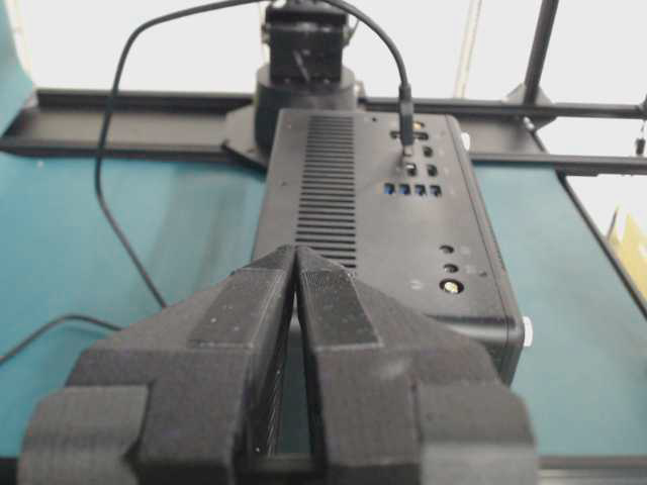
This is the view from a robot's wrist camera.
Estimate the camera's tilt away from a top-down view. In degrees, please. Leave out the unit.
55
